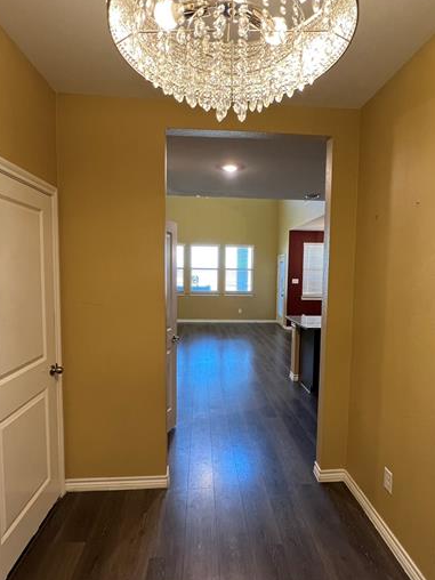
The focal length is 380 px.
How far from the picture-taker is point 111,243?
2555 mm

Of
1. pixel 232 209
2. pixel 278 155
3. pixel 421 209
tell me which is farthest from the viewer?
pixel 232 209

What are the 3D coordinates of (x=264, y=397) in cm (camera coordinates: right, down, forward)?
(58, 132, 454)

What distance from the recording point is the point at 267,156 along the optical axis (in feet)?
11.6

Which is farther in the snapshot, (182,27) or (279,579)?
(279,579)

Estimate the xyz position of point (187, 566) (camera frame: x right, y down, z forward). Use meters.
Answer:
(-0.15, 1.46, 1.96)

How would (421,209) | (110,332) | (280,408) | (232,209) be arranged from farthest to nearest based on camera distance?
(232,209) > (280,408) > (110,332) > (421,209)

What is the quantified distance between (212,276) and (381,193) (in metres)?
8.28

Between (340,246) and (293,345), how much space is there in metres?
2.90

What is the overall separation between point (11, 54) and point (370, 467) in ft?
10.1

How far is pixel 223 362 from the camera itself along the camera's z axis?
624 cm

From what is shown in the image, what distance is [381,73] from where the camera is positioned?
214 centimetres

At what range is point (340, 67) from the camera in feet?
6.75

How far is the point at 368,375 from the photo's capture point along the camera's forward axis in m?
2.41

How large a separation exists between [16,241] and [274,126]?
177 cm

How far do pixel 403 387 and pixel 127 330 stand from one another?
1752 mm

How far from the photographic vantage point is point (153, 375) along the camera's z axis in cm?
262

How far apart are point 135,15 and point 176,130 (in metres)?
1.51

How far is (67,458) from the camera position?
2.62 m

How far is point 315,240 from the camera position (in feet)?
29.6

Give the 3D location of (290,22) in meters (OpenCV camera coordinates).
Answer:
(0.31, -1.11, 1.58)

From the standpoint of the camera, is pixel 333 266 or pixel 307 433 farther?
pixel 307 433

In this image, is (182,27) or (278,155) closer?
(182,27)
